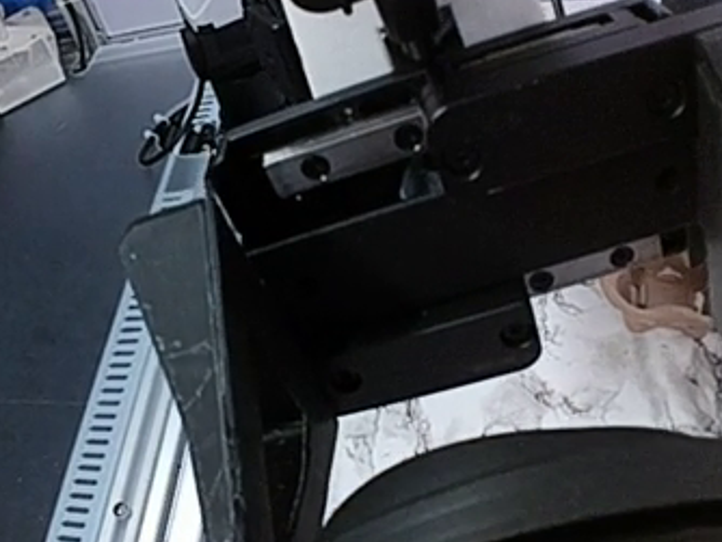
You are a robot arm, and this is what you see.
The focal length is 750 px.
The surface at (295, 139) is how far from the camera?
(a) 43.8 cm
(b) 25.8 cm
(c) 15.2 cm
c
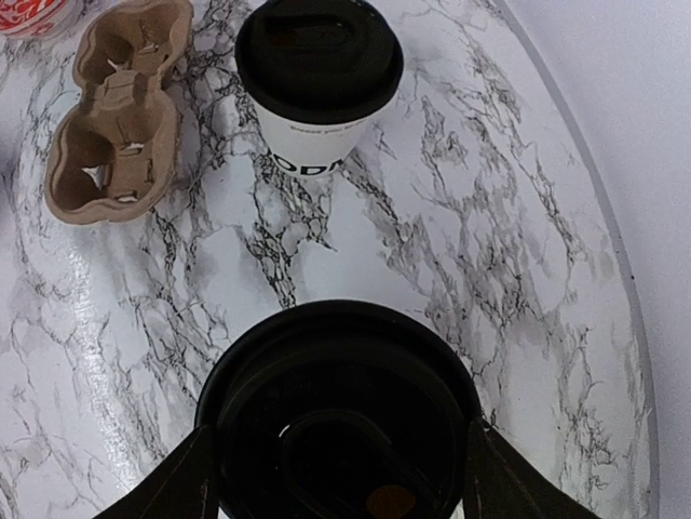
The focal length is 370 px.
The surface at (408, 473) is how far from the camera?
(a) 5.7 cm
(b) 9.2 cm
b
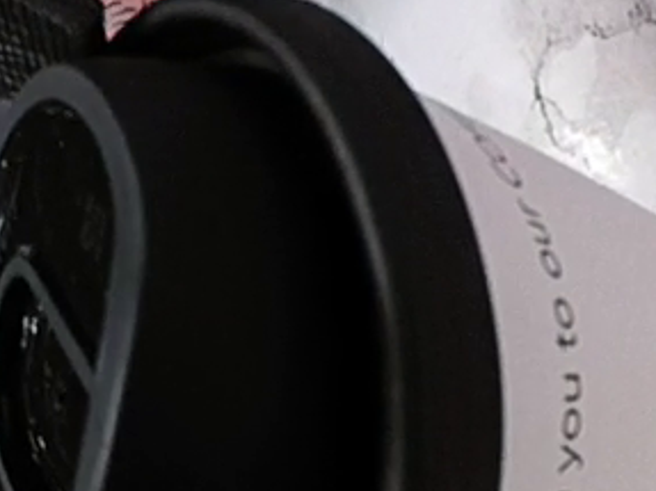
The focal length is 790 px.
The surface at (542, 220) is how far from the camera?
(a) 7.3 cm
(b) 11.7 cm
a
